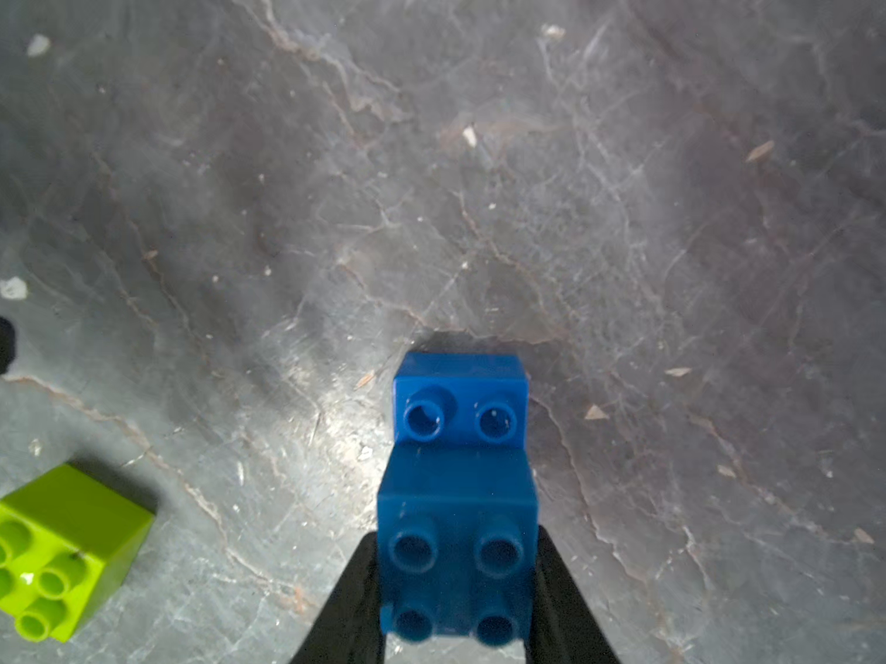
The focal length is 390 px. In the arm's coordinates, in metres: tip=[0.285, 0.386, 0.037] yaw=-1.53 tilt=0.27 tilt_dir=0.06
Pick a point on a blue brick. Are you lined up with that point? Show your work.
Blue brick: at (460, 396)
Going straight down, the gripper lands at: (452, 565)
Error right in the picture ≈ 0.002 m
Error up in the picture ≈ 0.038 m
Picture right, in the arm's axes = (cos(yaw), sin(yaw)) = (cos(-1.53), sin(-1.53)) = (0.041, -0.999)
Picture up, in the arm's axes = (-sin(yaw), cos(yaw)) = (0.999, 0.041)
Move = error right × picture right + error up × picture up = 0.002 × (0.041, -0.999) + 0.038 × (0.999, 0.041) = (0.038, 0.000) m
Goal = tip + move = (0.285, 0.386) + (0.038, 0.000) = (0.323, 0.386) m
Length of the move = √(0.038² + 0.000²) = 0.038 m
Lined up (within 0.02 m)? 0.038 ≥ 0.02, so no
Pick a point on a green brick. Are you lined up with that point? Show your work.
Green brick: at (62, 537)
Going straight down, the gripper lands at: (452, 565)
Error right in the picture ≈ -0.106 m
Error up in the picture ≈ -0.002 m
Picture right, in the arm's axes = (cos(yaw), sin(yaw)) = (cos(-1.53), sin(-1.53)) = (0.041, -0.999)
Picture up, in the arm's axes = (-sin(yaw), cos(yaw)) = (0.999, 0.041)
Move = error right × picture right + error up × picture up = -0.106 × (0.041, -0.999) + (-0.002) × (0.999, 0.041) = (-0.006, 0.106) m
Goal = tip + move = (0.285, 0.386) + (-0.006, 0.106) = (0.279, 0.492) m
Length of the move = √((-0.006)² + 0.106²) = 0.106 m
Lined up (within 0.02 m)? 0.106 ≥ 0.02, so no
